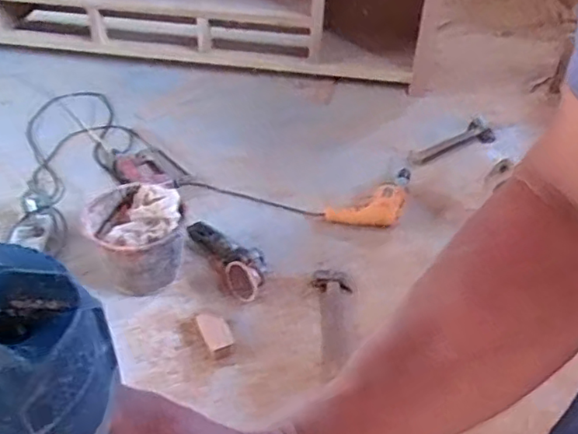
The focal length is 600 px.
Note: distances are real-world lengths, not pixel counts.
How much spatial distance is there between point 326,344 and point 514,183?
3.345ft

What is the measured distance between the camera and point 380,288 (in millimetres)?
1432

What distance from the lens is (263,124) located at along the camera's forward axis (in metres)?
1.87

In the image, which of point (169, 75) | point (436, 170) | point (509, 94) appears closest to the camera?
point (436, 170)

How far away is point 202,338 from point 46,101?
1.03 meters

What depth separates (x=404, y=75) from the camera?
2159 millimetres

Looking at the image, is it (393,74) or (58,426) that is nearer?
(58,426)

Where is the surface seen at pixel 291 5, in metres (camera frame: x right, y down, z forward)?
(0.009, -0.670, 1.913)

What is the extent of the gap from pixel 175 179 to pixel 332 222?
1.454ft

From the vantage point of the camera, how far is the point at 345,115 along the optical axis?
2.03 metres

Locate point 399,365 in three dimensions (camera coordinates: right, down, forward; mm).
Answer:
(57, 76, 310)

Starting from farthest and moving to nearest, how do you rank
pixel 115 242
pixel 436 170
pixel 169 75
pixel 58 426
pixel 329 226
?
pixel 169 75 > pixel 436 170 > pixel 329 226 > pixel 115 242 > pixel 58 426

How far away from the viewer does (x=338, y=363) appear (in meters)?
1.29

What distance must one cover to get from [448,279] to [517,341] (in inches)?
1.88

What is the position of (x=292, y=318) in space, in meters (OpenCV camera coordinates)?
(0.008, 0.227, 1.355)

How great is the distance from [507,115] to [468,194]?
635 millimetres

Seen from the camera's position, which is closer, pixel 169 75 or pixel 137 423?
pixel 137 423

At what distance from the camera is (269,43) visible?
7.014ft

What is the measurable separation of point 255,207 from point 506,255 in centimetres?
133.7

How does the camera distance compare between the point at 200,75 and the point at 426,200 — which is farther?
the point at 200,75

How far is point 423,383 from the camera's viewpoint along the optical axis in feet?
0.99

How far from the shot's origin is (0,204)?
61.92 inches

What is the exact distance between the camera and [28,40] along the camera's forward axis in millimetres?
2056
